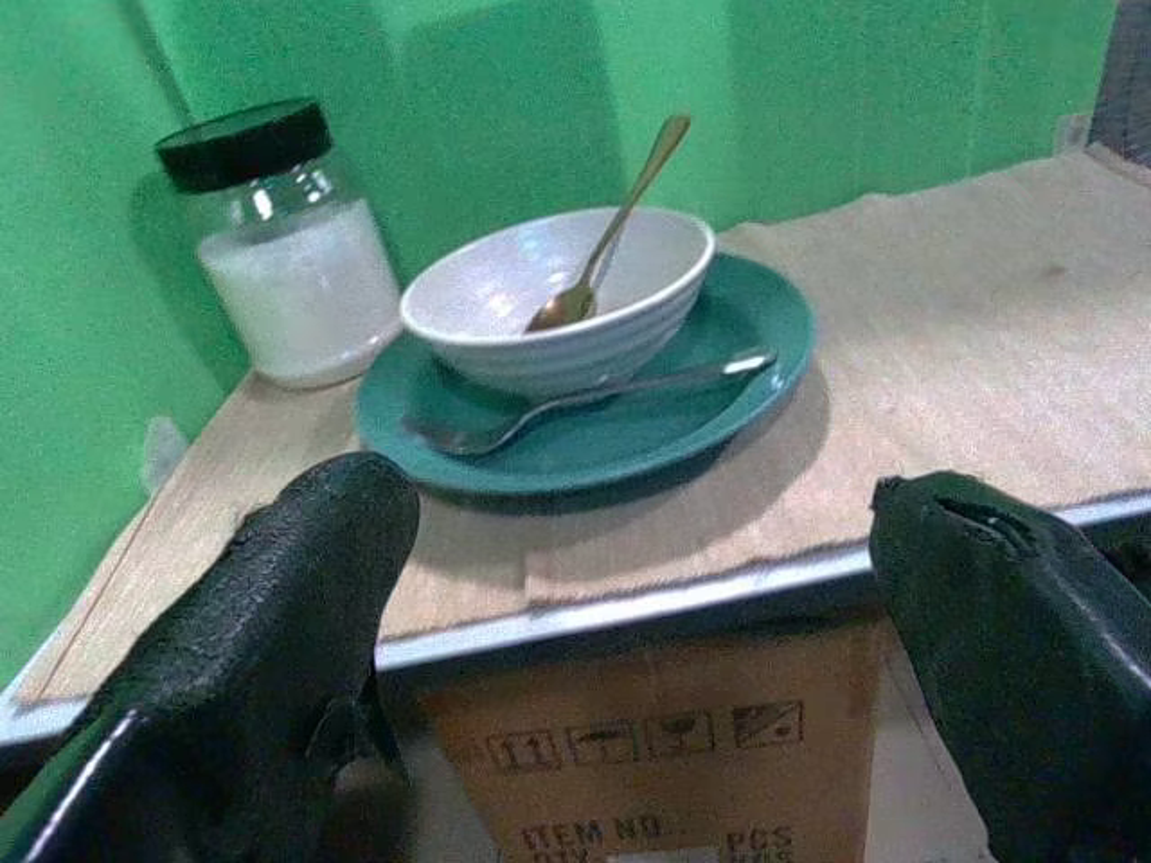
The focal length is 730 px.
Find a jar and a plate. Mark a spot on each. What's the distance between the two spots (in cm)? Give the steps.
Jar: at (290, 250), depth ≈ 40.2 cm
Plate: at (621, 439), depth ≈ 31.8 cm
Gap across the image ≈ 20.5 cm
Depth gap = 40.2 − 31.8 = 8.4 cm
Total distance = √(gap across the image² + depth gap²) = √(20.5² + 8.4²) = 22.2 cm
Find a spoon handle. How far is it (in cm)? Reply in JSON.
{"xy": [669, 133], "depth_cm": 42.1}
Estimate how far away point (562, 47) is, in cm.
44.8
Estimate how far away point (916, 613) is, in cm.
8.8
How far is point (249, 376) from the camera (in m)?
0.46
